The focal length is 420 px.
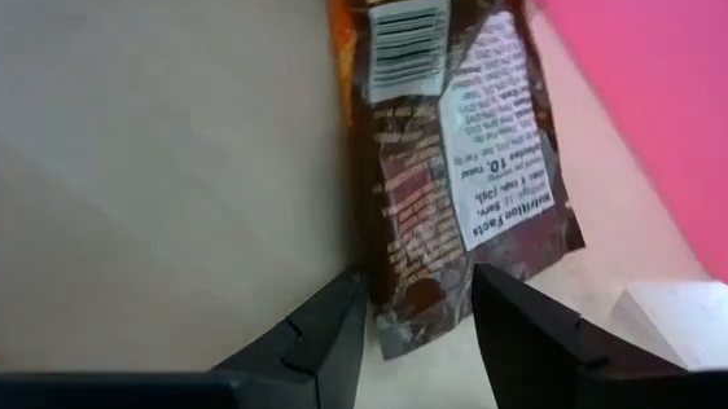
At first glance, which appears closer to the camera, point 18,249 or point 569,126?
point 18,249

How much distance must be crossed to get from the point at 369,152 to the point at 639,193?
0.10 m

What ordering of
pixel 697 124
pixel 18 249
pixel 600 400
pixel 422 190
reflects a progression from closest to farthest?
pixel 600 400 < pixel 18 249 < pixel 422 190 < pixel 697 124

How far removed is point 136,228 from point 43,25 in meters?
0.04

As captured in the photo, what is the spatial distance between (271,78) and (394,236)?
46 mm

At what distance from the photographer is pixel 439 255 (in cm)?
10.7

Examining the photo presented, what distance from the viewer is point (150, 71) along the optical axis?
0.09m

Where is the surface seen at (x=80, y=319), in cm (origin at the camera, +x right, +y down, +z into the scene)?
(-5.4, 2.2, 8.2)

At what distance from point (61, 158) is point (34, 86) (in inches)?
0.54

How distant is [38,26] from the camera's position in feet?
0.26

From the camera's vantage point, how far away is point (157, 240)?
3.41 inches

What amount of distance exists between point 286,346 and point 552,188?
0.306ft

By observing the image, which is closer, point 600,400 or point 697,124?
point 600,400

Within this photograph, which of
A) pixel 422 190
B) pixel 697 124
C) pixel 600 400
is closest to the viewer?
pixel 600 400

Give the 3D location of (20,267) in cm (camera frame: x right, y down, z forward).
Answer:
(-6.3, 1.2, 7.8)

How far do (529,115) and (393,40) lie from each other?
4.7 cm

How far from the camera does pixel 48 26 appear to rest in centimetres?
7.9

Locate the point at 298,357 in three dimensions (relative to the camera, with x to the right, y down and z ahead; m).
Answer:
(-0.010, 0.023, 0.062)

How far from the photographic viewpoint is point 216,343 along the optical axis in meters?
0.09

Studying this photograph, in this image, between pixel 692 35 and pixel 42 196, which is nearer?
pixel 42 196

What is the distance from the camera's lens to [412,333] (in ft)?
0.34

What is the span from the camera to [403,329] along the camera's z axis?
10.4 centimetres

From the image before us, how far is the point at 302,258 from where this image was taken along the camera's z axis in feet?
0.32
